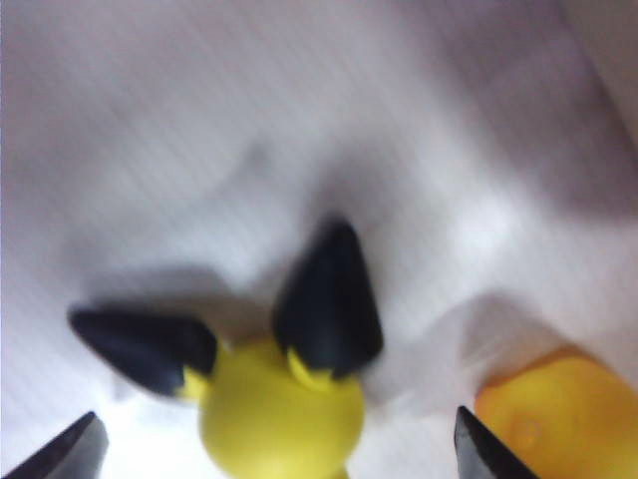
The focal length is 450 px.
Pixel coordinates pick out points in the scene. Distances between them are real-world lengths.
What is the distance between the point at 461,236 and the point at 50,331, measured point to point?
Just about 93 mm.

How much distance separates the camera from the point at 50,331?
Roughly 101 mm from the viewpoint.

depth from camera for the point at 461,236
The camera is 99 mm from the point at 461,236.

Which is nearer in depth, the point at 190,364 or the point at 455,366?
The point at 190,364, I think.

